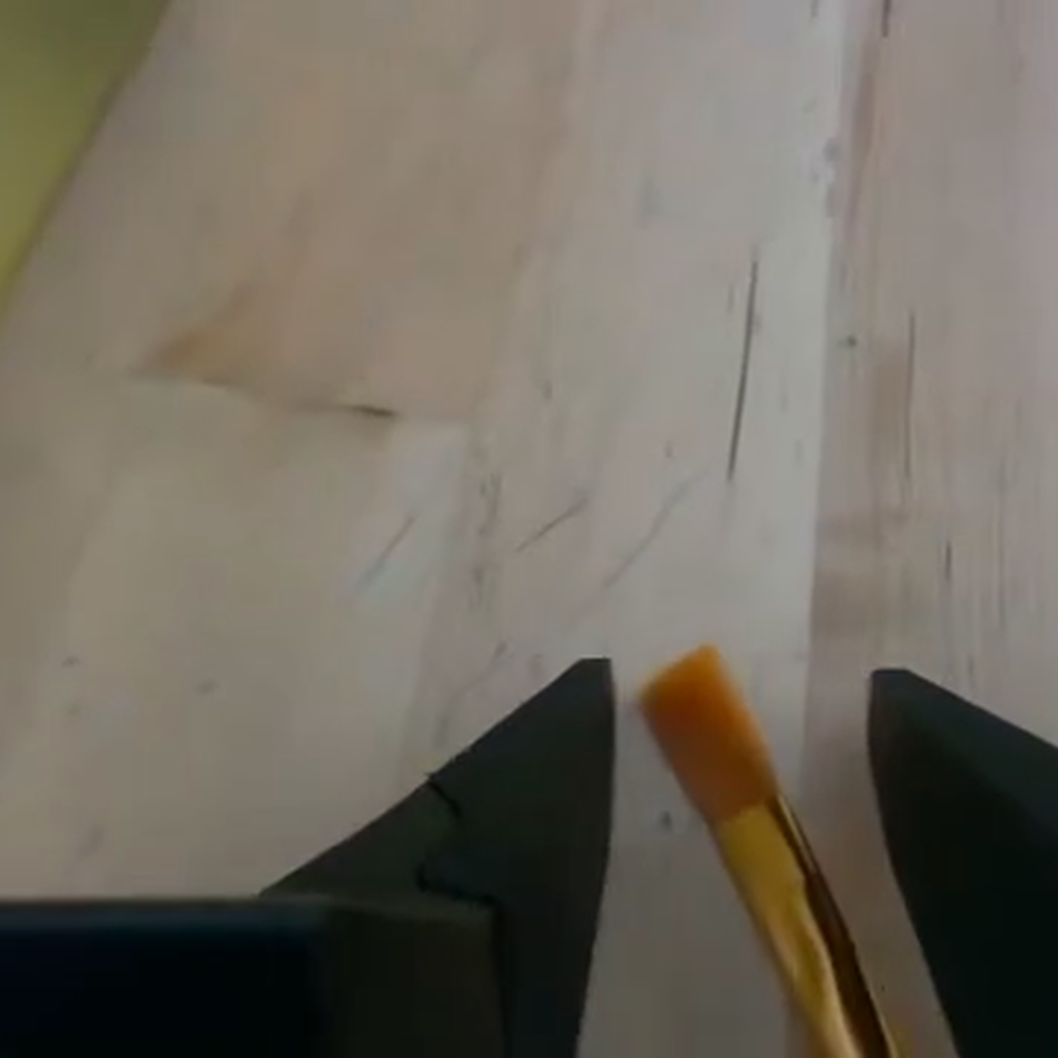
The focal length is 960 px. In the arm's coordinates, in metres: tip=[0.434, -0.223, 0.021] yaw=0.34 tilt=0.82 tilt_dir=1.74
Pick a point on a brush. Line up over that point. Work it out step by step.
Brush: pixel (736, 794)
Going straight down, the gripper lands at: (742, 710)
Gap right in the picture: about 0.000 m
Gap up in the picture: about -0.009 m
Picture right, in the arm's axes = (cos(yaw), sin(yaw)) = (cos(0.34), sin(0.34)) = (0.943, 0.333)
Picture up, in the arm's axes = (-sin(yaw), cos(yaw)) = (-0.333, 0.943)
Move = gap right * picture right + gap up * picture up = 0.000 * (0.943, 0.333) + (-0.009) * (-0.333, 0.943) = (0.003, -0.008) m
Target = tip + move = (0.434, -0.223) + (0.003, -0.008) = (0.437, -0.231) m
Length of the move = sqrt(0.003^2 + (-0.008)^2) = 0.009 m
Lined up already (within 0.02 m)? 0.009 < 0.02, so yes
